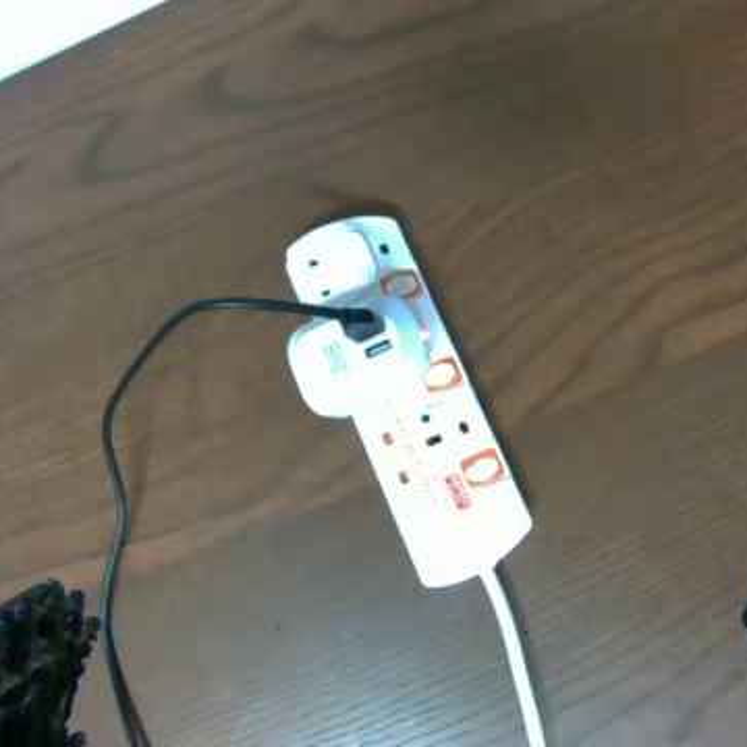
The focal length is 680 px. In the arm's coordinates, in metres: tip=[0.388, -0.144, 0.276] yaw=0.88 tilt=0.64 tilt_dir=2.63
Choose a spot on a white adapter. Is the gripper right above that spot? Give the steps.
White adapter: pixel (380, 374)
Going straight down, the gripper lands at: (458, 536)
Offset right in the image ≈ -0.037 m
Offset up in the image ≈ 0.079 m
Image right, in the arm's axes = (cos(yaw), sin(yaw)) = (cos(0.88), sin(0.88)) = (0.637, 0.771)
Image up, in the arm's axes = (-sin(yaw), cos(yaw)) = (-0.771, 0.637)
Move = offset right × image right + offset up × image up = -0.037 × (0.637, 0.771) + 0.079 × (-0.771, 0.637) = (-0.084, 0.022) m
New position = tip + move = (0.388, -0.144) + (-0.084, 0.022) = (0.304, -0.122) m
Distance to move = √((-0.084)² + 0.022²) = 0.087 m
Lined up (within 0.02 m)? 0.087 ≥ 0.02, so no
